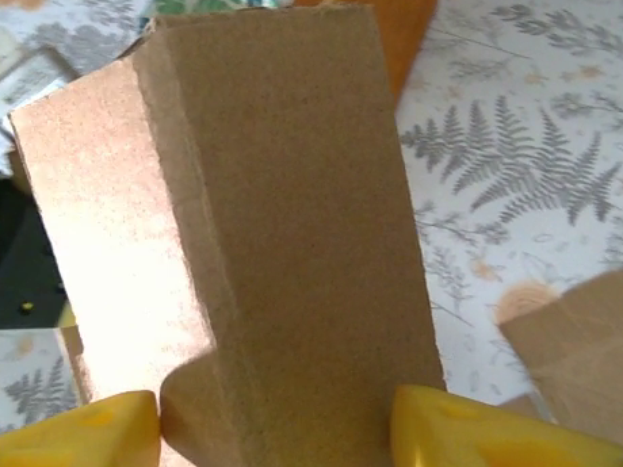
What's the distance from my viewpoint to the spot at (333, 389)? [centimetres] 8.7 centimetres
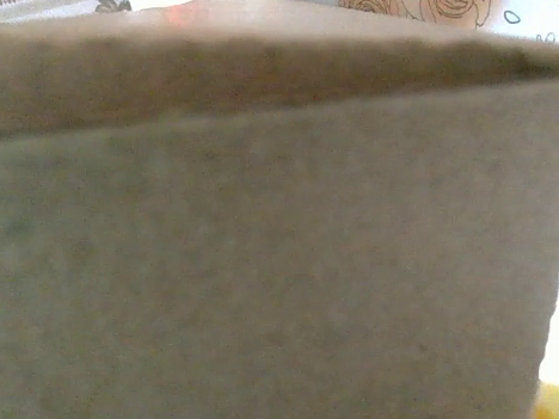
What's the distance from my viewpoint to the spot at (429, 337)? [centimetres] 5.4 centimetres
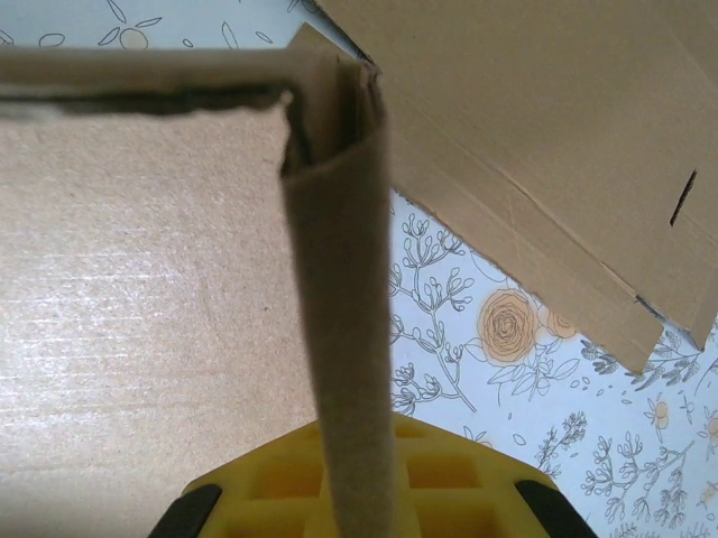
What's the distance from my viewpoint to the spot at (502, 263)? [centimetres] 22.3 centimetres
